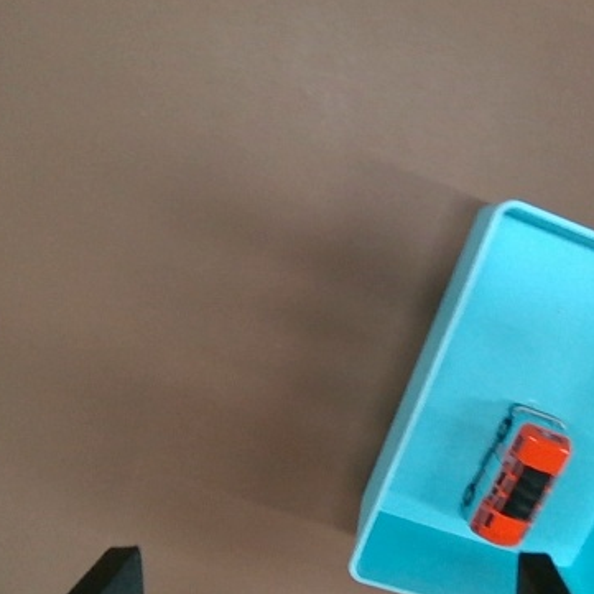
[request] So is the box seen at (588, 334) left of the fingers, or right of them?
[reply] Right, no doubt.
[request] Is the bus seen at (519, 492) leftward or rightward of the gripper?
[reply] I'd say right.
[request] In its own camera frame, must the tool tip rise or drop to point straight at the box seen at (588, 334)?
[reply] It has to go up to point at the box seen at (588, 334).
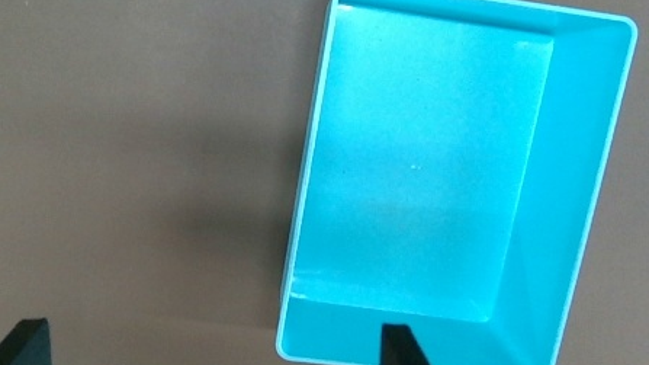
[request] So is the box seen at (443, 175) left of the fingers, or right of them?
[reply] Right, no doubt.
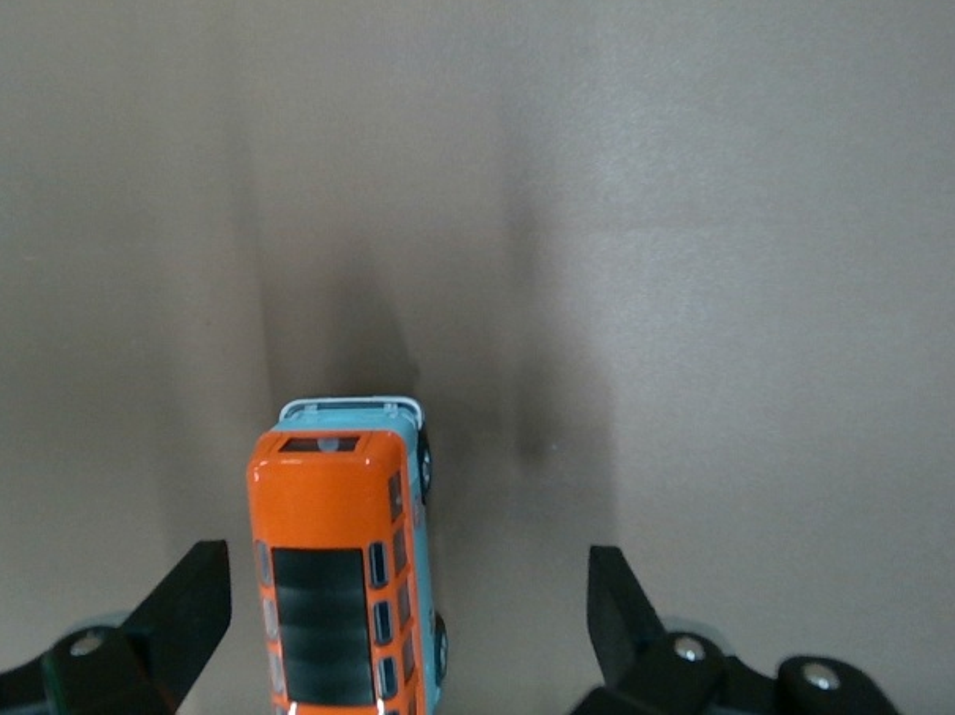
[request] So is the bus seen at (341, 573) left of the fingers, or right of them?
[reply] Left, no doubt.
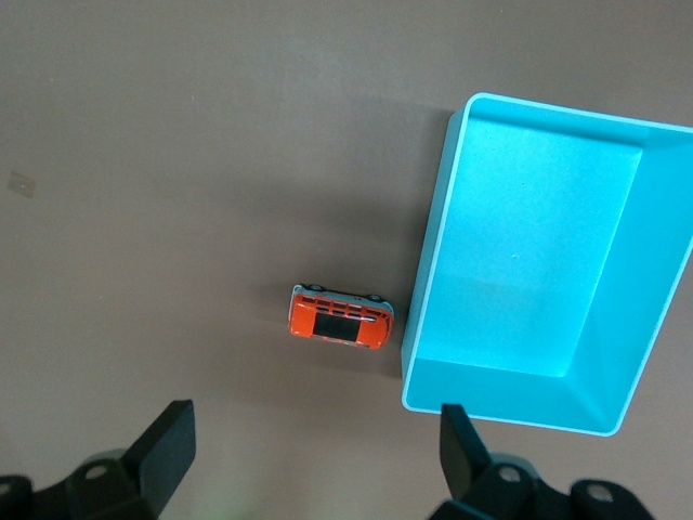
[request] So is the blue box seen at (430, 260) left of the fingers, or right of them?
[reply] Right, no doubt.
